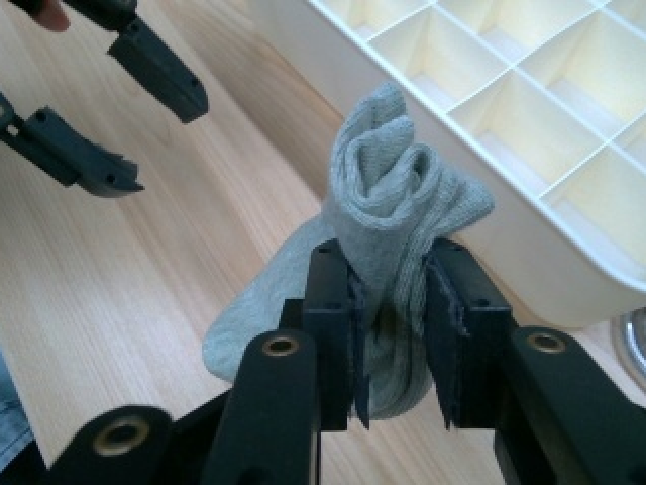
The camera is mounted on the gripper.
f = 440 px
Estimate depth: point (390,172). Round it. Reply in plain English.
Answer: It's about 0.09m away.
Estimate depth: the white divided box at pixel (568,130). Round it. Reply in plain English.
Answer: It's about 0.20m away.
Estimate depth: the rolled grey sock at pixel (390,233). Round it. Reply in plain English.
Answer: It's about 0.09m away.
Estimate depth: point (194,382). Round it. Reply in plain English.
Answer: It's about 0.21m away.
